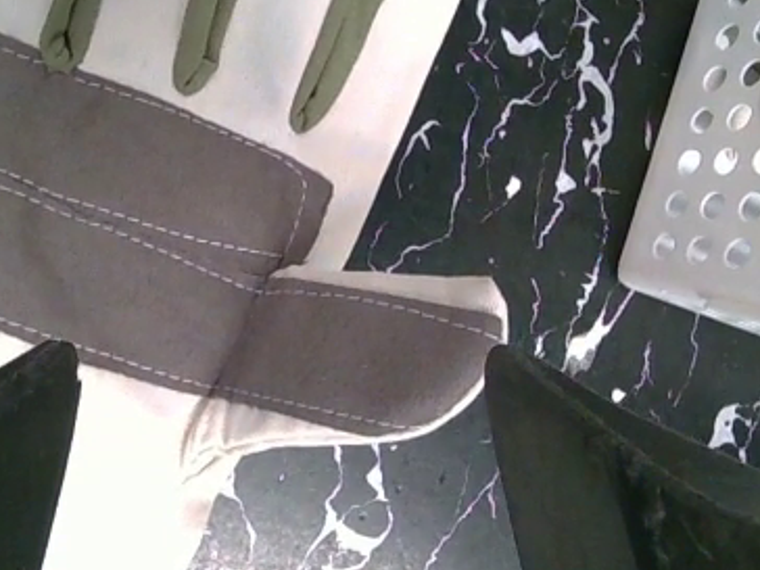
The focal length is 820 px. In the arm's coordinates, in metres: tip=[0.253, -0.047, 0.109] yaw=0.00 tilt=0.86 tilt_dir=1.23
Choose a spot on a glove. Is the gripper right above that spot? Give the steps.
Glove: at (113, 209)
Spot straight below the gripper: (172, 301)
Error right in the image ≈ -0.015 m
Error up in the image ≈ 0.025 m
Image right, in the arm's axes = (cos(yaw), sin(yaw)) = (cos(0.00), sin(0.00)) = (1.000, 0.000)
Image up, in the arm's axes = (-sin(yaw), cos(yaw)) = (0.000, 1.000)
Move = error right × image right + error up × image up = -0.015 × (1.000, 0.000) + 0.025 × (0.000, 1.000) = (-0.015, 0.025) m
Goal = tip + move = (0.253, -0.047) + (-0.015, 0.025) = (0.238, -0.022) m
Length of the move = √((-0.015)² + 0.025²) = 0.029 m
Lined up (within 0.02 m)? 0.029 ≥ 0.02, so no
